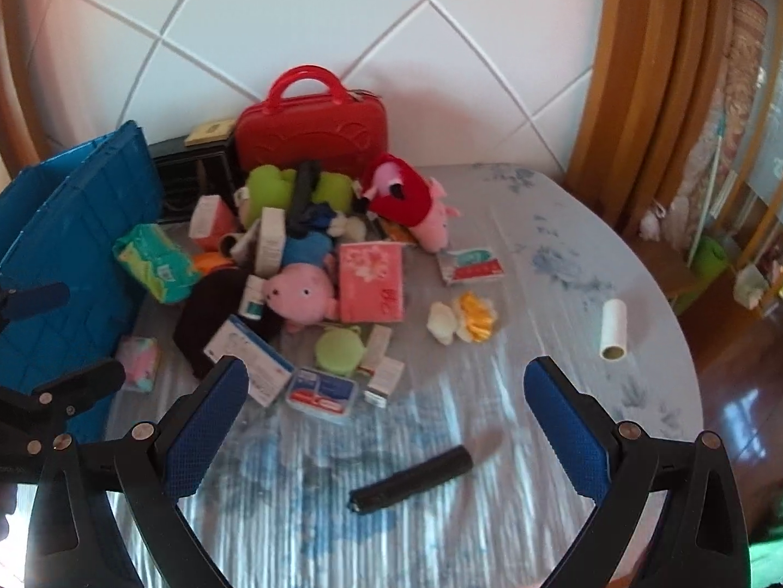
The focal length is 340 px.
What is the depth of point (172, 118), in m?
0.641
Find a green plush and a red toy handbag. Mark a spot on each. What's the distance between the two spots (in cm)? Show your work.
Green plush: pixel (339, 349), depth ≈ 44.1 cm
Red toy handbag: pixel (337, 128), depth ≈ 58.0 cm
Difference in the image plane ≈ 36.5 cm
Depth difference = 58.0 - 44.1 = 13.9 cm
Total distance = sqrt(difference in the image plane^2 + depth difference^2) = sqrt(36.5^2 + 13.9^2) = 39.1 cm
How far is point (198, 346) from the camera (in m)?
0.435
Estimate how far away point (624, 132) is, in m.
0.702
